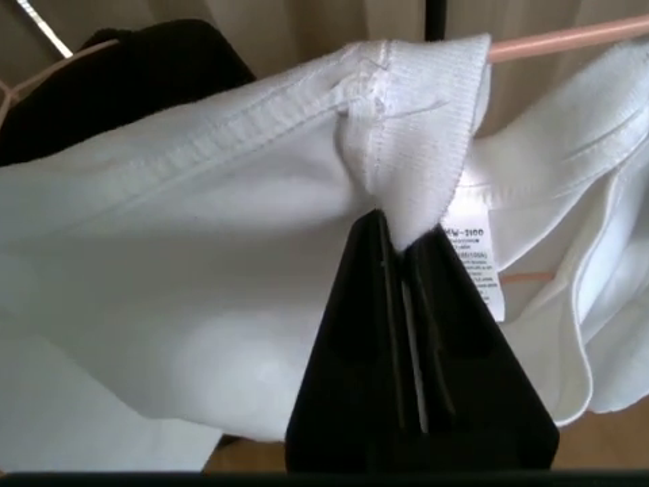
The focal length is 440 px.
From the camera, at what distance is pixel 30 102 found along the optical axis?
37.4 cm

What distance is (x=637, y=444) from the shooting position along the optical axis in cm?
108.7

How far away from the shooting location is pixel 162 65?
442 millimetres

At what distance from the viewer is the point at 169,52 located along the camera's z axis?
17.70 inches
